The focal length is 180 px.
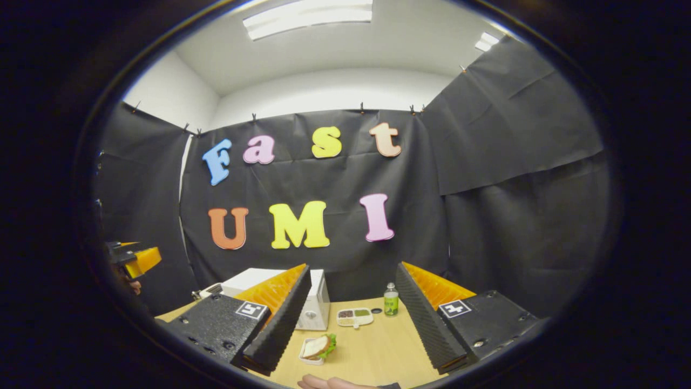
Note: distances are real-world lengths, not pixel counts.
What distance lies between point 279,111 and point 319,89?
16.45 inches

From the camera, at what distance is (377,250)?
0.910 meters

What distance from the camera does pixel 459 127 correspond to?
0.732m

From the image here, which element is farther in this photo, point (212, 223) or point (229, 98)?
point (229, 98)

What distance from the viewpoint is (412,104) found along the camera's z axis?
3.771 ft

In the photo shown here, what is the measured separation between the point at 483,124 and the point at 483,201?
16.65 inches

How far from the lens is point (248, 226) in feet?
2.974

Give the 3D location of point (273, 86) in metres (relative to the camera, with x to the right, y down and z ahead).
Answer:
(-0.692, -1.168, 1.166)

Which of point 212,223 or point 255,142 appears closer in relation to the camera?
point 212,223

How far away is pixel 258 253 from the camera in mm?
892

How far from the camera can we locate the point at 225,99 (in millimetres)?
1065

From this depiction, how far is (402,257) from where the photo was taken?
0.913 m

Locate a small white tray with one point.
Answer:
(313, 362)

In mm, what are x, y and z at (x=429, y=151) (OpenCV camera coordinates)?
(536, -351, 1006)

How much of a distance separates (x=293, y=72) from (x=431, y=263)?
2274mm

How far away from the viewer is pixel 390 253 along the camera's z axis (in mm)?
911

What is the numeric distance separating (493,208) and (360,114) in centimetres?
102.2
